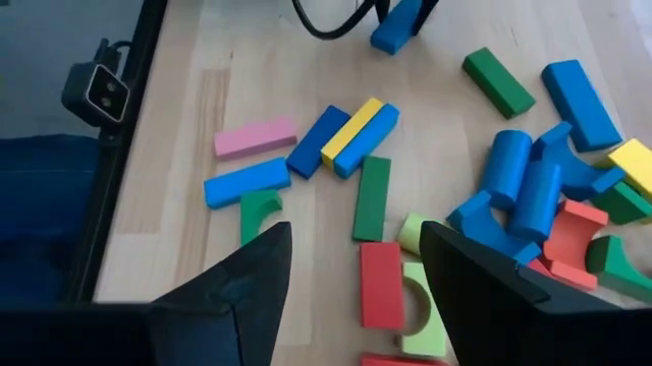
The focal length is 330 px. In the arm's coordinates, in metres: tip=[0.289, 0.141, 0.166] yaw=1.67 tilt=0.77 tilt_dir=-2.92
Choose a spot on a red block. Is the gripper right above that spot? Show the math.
Red block: pixel (381, 276)
Going straight down, the gripper lands at: (363, 286)
Gap right in the picture ~ 0.014 m
Gap up in the picture ~ 0.007 m
Picture right, in the arm's axes = (cos(yaw), sin(yaw)) = (cos(1.67), sin(1.67)) = (-0.099, 0.995)
Picture up, in the arm's axes = (-sin(yaw), cos(yaw)) = (-0.995, -0.099)
Move = gap right * picture right + gap up * picture up = 0.014 * (-0.099, 0.995) + 0.007 * (-0.995, -0.099) = (-0.008, 0.013) m
Goal = tip + move = (0.289, 0.141) + (-0.008, 0.013) = (0.281, 0.154) m
Distance to move = sqrt((-0.008)**2 + 0.013**2) = 0.015 m
Lined up (within 0.02 m)? 0.015 < 0.02, so yes
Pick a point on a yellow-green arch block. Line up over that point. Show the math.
Yellow-green arch block: pixel (424, 344)
Going straight down, the gripper lands at: (363, 286)
Gap right in the picture ~ 0.039 m
Gap up in the picture ~ -0.038 m
Picture right, in the arm's axes = (cos(yaw), sin(yaw)) = (cos(1.67), sin(1.67)) = (-0.099, 0.995)
Picture up, in the arm's axes = (-sin(yaw), cos(yaw)) = (-0.995, -0.099)
Move = gap right * picture right + gap up * picture up = 0.039 * (-0.099, 0.995) + (-0.038) * (-0.995, -0.099) = (0.034, 0.043) m
Goal = tip + move = (0.289, 0.141) + (0.034, 0.043) = (0.323, 0.184) m
Distance to move = sqrt(0.034**2 + 0.043**2) = 0.055 m
Already lined up (within 0.02 m)? 0.055 >= 0.02, so no
